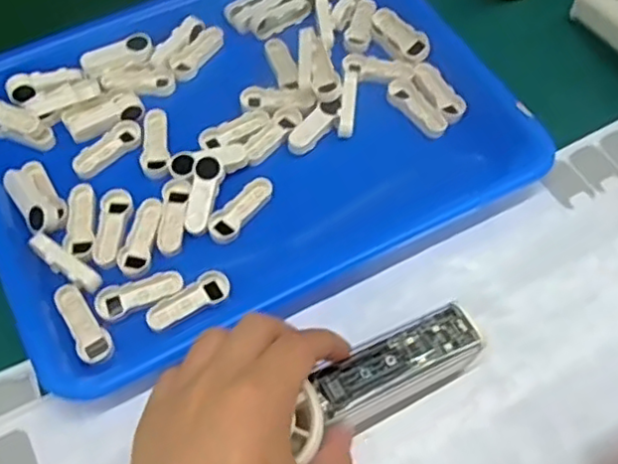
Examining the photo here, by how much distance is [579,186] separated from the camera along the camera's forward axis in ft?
1.382

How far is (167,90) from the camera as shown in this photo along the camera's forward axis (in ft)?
1.445

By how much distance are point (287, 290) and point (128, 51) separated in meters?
0.206

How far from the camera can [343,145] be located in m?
0.427

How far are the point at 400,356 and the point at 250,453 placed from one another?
0.113 m

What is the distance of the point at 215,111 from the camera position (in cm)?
42.7

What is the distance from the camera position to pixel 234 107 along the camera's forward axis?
42.9 cm

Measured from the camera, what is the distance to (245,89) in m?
0.437

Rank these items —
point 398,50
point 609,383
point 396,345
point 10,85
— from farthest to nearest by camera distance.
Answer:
point 398,50
point 10,85
point 609,383
point 396,345

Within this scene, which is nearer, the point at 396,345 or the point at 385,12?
the point at 396,345

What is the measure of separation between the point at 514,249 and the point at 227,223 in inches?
6.95

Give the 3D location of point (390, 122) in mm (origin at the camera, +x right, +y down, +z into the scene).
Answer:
(55, -75, 437)

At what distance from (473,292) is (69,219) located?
0.810ft

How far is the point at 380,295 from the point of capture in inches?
15.35

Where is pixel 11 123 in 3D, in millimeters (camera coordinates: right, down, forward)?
(-196, -71, 405)

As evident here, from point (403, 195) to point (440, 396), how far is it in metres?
0.138

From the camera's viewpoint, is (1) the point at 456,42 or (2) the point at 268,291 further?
(1) the point at 456,42

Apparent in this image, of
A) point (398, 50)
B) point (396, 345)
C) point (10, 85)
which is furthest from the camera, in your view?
point (398, 50)

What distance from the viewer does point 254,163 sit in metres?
0.413

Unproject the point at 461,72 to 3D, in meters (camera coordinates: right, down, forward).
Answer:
(0.104, -0.109, 0.442)

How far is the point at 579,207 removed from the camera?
41.4 cm

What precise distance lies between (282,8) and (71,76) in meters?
0.160

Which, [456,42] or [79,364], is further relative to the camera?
[456,42]
